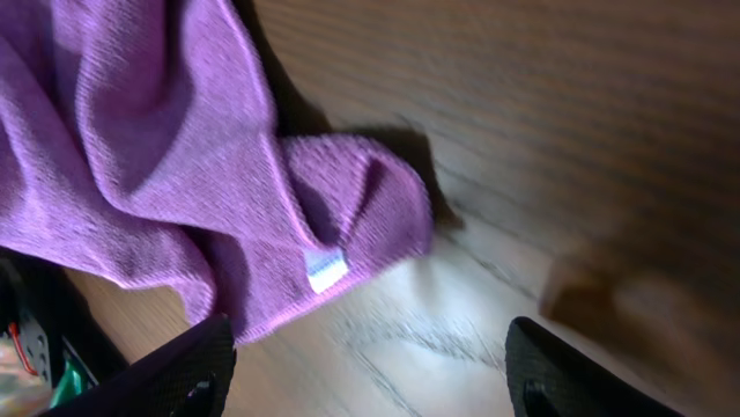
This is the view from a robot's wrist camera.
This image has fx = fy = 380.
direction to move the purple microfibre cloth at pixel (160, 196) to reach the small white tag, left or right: right
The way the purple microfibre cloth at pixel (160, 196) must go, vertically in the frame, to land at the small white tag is down.
